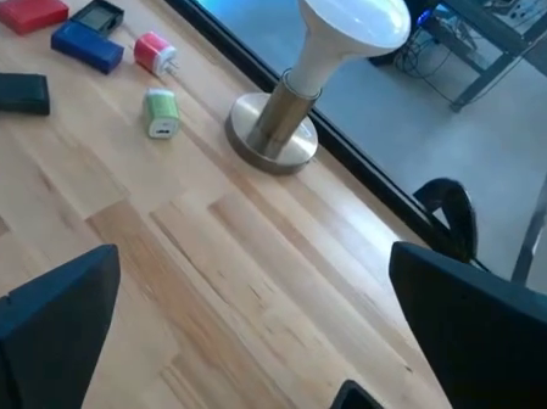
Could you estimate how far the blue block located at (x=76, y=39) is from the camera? about 15.1 in
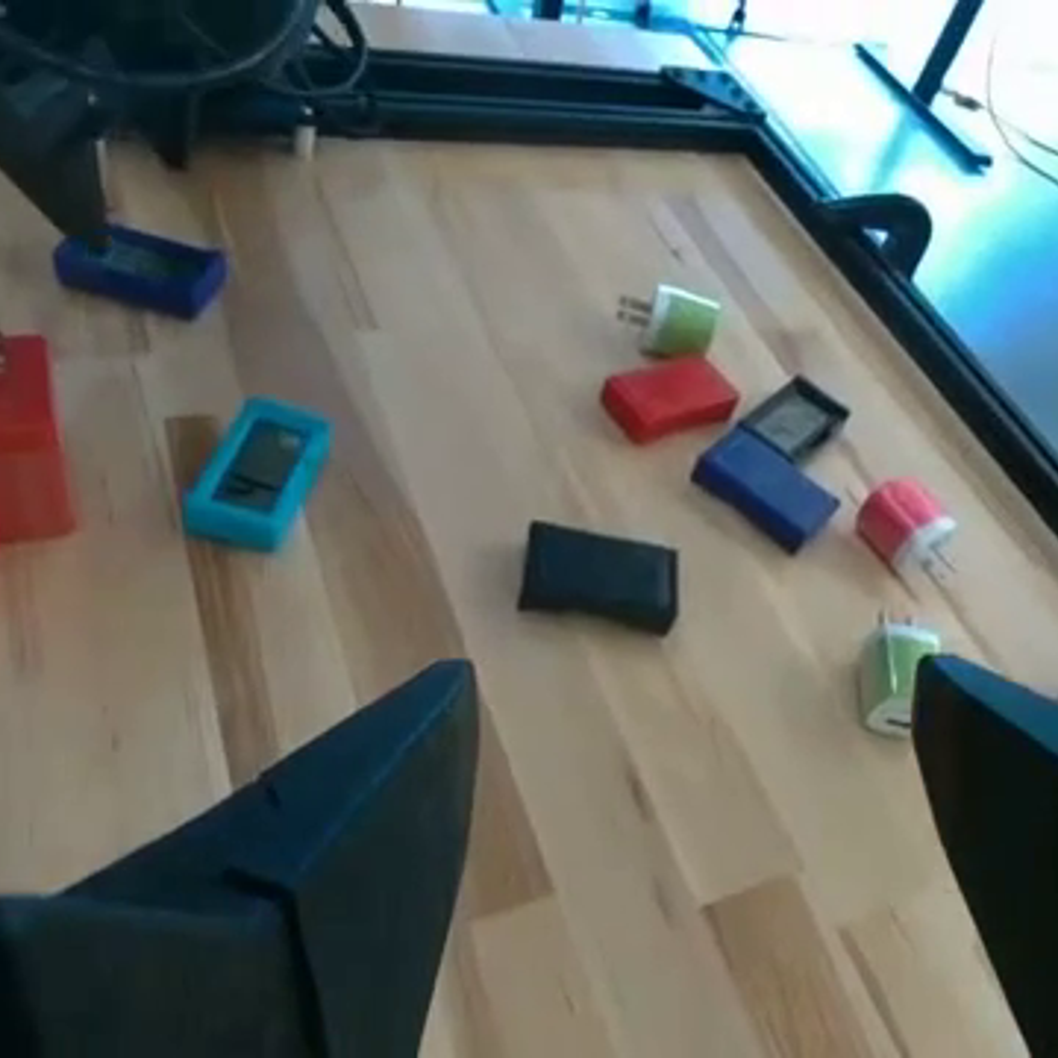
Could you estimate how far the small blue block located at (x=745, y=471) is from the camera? about 17.2 in
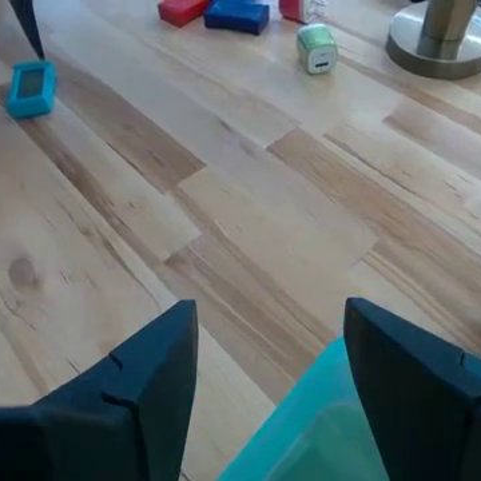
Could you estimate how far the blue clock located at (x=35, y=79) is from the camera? about 15.7 in
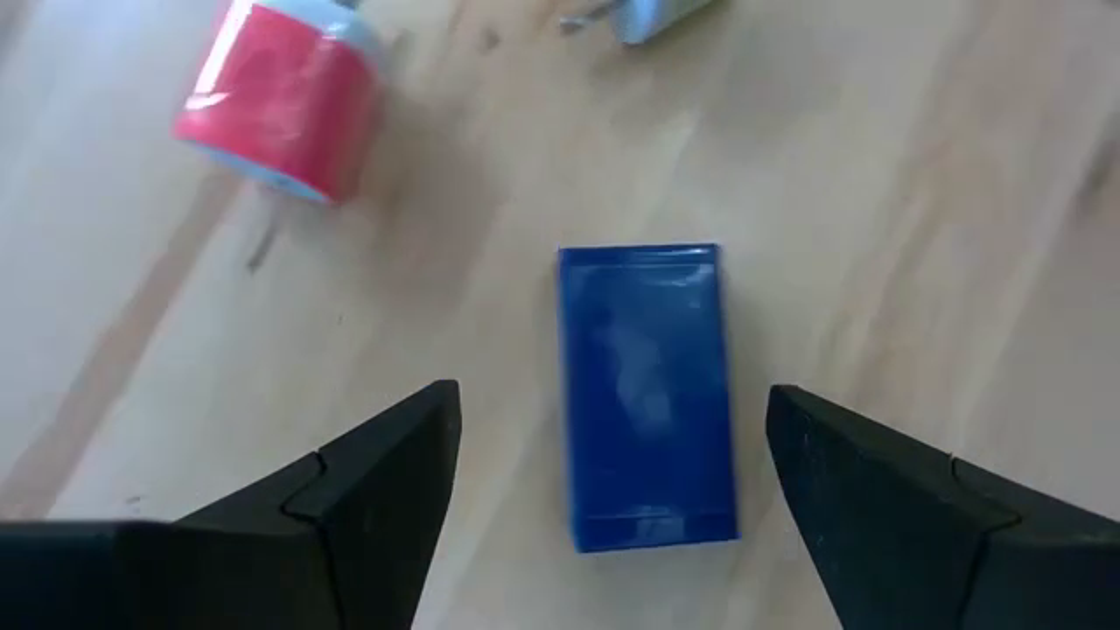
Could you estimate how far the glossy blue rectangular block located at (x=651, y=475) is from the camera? about 4.5 in
